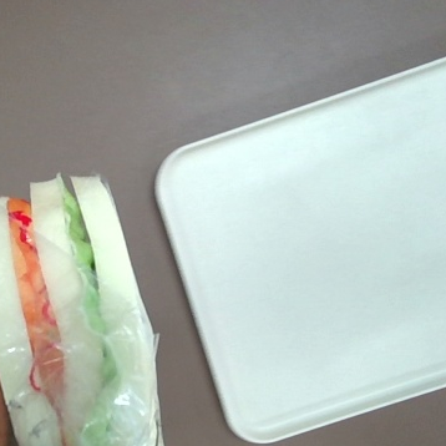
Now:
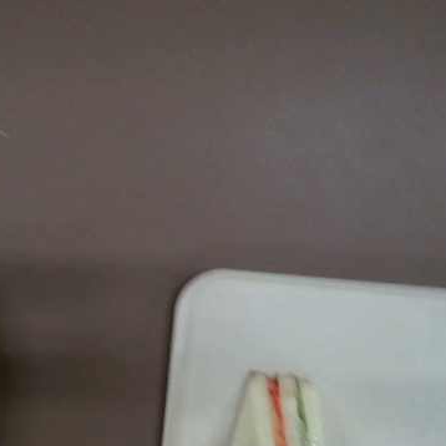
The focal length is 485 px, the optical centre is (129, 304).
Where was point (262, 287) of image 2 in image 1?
[221, 149]
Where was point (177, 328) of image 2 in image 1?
[166, 214]
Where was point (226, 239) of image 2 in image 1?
[174, 122]
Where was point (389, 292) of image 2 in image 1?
[325, 107]
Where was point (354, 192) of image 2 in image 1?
[260, 37]
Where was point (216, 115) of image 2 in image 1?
[121, 22]
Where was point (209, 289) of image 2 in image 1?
[179, 170]
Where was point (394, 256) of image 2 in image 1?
[315, 76]
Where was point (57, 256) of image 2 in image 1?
hidden
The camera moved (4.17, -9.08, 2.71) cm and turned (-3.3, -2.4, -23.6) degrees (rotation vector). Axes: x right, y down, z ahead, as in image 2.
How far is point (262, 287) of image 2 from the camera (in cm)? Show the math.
Match in image 1: (221, 149)
Lens distortion: small
Corrected for the turn = (221, 149) rotated by (3.3, 2.4, 23.6) degrees = (305, 172)
Shift in y = 172 - 287 = -115 px
Pixels from centre = 172 - 304 = -132 px
Depth = (focal length * move down - pixels from centre * move ahead) / shift = (485 * (-9.08) - (-132) * 2.71) / (-115) = (-4403.8 - (-357.72)) / (-115) = -4046.08 / (-115) = 35.2 cm
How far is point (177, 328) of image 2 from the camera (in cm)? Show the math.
Match in image 1: (166, 214)
Lens distortion: small
Corrected for the turn = (166, 214) rotated by (3.3, 2.4, 23.6) degrees = (226, 212)
Shift in y = 212 - 328 = -116 px
Pixels from centre = 212 - 304 = -92 px
Depth = (focal length * move down - pixels from centre * move ahead) / shift = (485 * (-9.08) - (-92) * 2.71) / (-116) = (-4403.8 - (-249.32)) / (-116) = -4154.48 / (-116) = 35.8 cm
